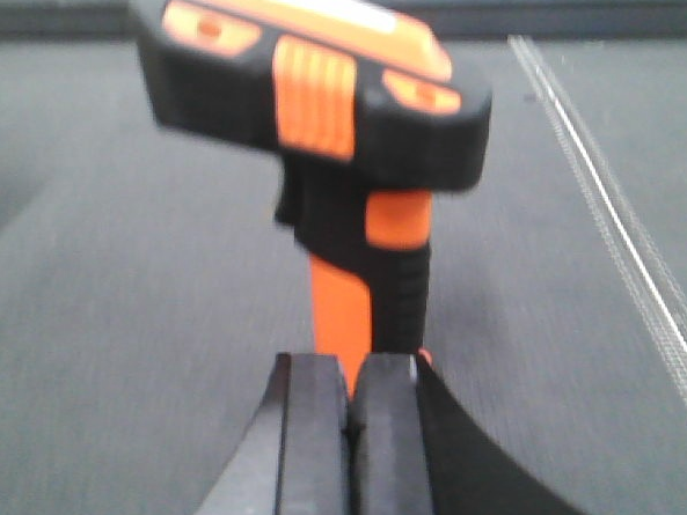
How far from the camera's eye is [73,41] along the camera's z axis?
78.8cm

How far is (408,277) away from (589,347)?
5.54 inches

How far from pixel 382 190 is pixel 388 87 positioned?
0.114 feet

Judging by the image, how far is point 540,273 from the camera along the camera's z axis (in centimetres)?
33.8

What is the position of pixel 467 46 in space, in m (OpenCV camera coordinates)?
(0.154, -0.262, 0.704)

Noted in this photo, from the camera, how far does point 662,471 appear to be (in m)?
0.233

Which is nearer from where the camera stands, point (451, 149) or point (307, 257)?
point (451, 149)

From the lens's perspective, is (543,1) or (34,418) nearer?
(34,418)

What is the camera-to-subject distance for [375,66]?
0.155 m

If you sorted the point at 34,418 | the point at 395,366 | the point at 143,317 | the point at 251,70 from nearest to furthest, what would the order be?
the point at 395,366, the point at 251,70, the point at 34,418, the point at 143,317

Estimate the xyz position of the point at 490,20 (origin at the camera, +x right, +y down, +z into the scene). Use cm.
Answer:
(18.6, -30.1, 71.8)

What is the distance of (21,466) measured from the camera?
24.1 centimetres

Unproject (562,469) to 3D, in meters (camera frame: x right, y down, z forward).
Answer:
(0.089, 0.086, 0.235)

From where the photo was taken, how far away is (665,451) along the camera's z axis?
0.240 meters

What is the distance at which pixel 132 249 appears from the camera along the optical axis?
0.371 meters

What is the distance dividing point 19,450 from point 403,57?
225 mm

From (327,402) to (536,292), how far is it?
0.846 ft

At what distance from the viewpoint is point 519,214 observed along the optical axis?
0.391 meters

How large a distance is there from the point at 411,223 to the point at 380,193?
16mm

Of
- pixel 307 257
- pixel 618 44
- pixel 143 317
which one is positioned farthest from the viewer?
pixel 618 44

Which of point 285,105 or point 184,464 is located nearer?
point 285,105

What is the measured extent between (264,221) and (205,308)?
0.092m

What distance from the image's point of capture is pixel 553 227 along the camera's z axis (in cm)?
37.8
